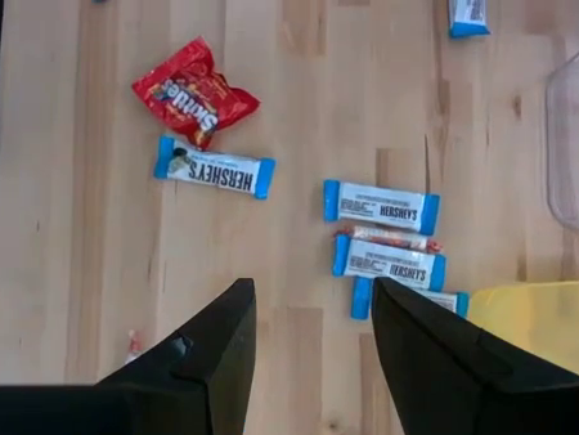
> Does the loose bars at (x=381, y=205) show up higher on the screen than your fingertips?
yes
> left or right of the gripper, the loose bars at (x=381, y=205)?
right
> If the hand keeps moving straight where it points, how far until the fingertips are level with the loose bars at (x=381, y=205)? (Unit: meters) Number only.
0.232
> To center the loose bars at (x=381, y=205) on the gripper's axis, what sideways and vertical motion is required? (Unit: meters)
right 0.068; down 0.047
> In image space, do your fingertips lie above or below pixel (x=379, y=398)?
above
